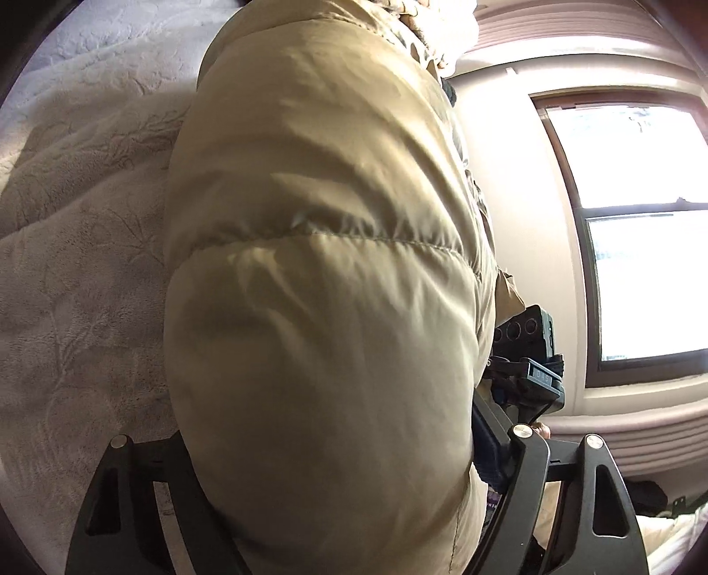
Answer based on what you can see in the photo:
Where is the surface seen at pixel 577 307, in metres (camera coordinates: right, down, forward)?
(0.788, 0.022, 0.746)

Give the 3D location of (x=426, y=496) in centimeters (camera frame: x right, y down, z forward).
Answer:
(2.0, 5.8, 6.4)

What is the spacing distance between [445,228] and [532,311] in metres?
0.244

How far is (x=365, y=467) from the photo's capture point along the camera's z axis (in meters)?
0.057

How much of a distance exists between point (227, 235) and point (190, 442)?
0.053m

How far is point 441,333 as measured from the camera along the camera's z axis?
0.234 feet

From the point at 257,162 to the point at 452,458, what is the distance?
9.7cm

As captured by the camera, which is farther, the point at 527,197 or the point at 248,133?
the point at 527,197

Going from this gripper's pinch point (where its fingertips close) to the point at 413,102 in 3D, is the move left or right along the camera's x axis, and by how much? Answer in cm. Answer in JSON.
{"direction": "right", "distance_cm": 2.0}

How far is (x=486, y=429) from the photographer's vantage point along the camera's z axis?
81 millimetres

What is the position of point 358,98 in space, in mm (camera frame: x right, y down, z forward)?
(0, -59, 63)

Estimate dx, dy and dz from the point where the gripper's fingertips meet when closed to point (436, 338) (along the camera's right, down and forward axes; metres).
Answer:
(0.021, -0.025, -0.061)

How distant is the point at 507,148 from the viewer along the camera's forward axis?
0.900 m

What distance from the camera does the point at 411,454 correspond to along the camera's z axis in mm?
63

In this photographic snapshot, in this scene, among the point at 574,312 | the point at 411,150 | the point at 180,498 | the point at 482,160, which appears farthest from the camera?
the point at 482,160

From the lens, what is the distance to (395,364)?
0.063 metres

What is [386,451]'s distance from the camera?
0.197ft

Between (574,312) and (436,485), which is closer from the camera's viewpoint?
(436,485)

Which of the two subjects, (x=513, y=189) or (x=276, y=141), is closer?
(x=276, y=141)

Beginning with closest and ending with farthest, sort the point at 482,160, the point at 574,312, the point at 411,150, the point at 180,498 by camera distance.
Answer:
the point at 180,498 → the point at 411,150 → the point at 574,312 → the point at 482,160

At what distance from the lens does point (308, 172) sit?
0.057 metres

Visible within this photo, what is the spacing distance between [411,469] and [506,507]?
0.029 m

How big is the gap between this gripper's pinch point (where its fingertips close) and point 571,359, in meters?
0.996

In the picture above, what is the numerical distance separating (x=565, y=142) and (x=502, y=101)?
353 millimetres

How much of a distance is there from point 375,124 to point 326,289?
0.050 meters

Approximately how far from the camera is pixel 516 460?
0.221ft

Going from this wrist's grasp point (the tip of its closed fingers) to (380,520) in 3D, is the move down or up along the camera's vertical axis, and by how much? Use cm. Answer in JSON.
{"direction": "down", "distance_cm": 2.5}
